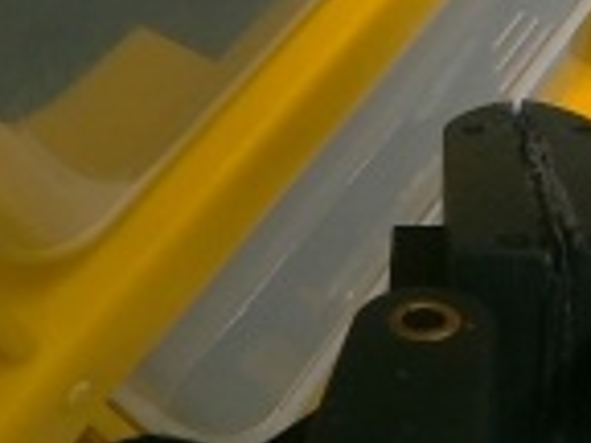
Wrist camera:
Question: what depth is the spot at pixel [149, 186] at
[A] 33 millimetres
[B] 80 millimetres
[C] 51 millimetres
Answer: B

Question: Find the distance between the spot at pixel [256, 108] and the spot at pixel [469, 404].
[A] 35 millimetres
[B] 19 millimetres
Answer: A

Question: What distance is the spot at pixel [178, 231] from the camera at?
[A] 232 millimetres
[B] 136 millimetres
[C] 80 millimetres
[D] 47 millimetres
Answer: C

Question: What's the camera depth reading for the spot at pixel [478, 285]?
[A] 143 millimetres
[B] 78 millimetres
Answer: B

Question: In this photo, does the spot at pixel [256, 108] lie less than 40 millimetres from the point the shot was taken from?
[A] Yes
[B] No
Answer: B

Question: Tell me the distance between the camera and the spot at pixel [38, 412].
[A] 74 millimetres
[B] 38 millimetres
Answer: A

